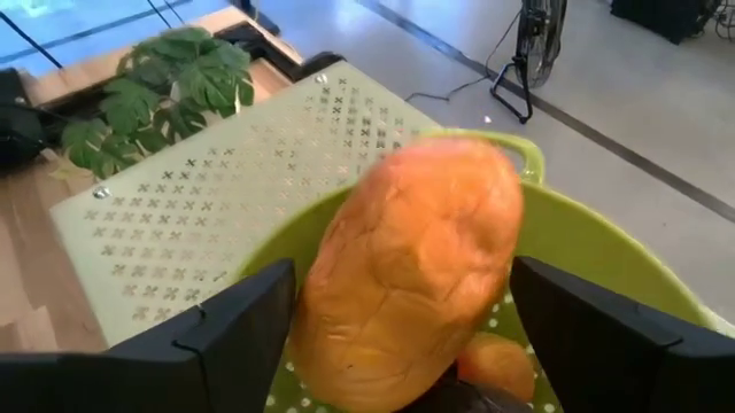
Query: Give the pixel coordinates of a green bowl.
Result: (597,258)
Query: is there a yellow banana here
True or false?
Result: False.
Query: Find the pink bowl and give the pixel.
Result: Pink bowl not found.
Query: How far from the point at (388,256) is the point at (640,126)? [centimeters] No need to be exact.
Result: 197
